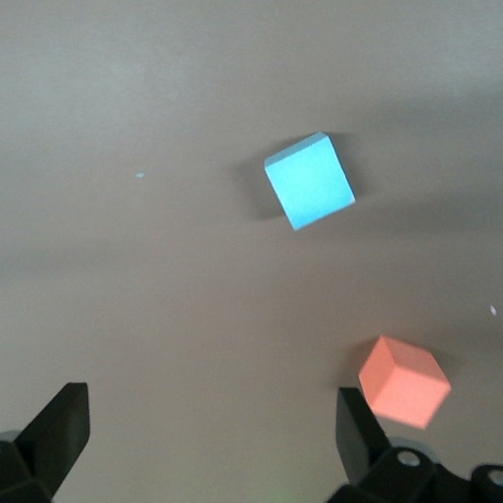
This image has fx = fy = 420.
Query: Suppose the robot spins its wrist half a turn around the camera's viewing axis. Would the light blue matte foam cube seen at column 305, row 173 then appear left or right of the orange block seen at column 404, row 382? Return JSON.
Result: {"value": "right"}
Query: If I poke the right side of the light blue matte foam cube seen at column 305, row 173, as seen in the image, does it move closer to the orange block seen at column 404, row 382? Return JSON.
Result: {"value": "no"}
